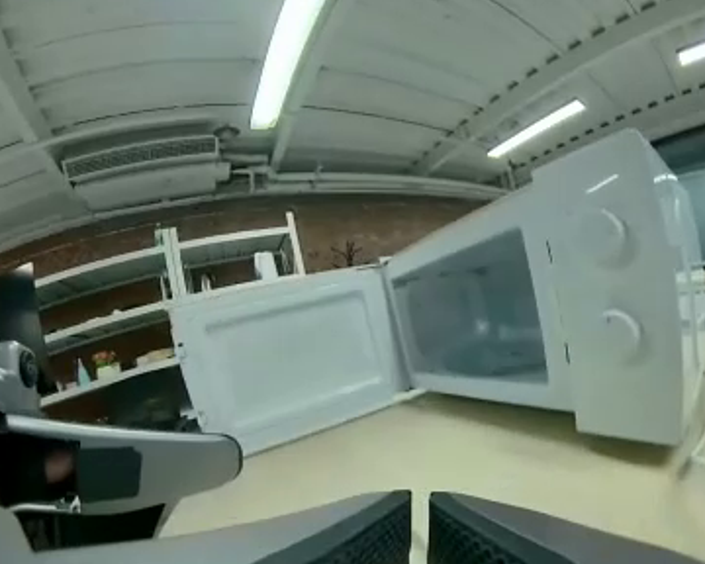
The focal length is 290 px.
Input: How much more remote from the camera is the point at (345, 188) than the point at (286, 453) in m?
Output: 3.13
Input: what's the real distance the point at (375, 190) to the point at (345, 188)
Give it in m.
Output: 0.41
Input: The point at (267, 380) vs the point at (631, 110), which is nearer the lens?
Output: point at (267, 380)
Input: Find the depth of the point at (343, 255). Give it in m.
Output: 3.59
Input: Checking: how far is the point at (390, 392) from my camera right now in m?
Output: 0.49
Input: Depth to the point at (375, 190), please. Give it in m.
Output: 3.73
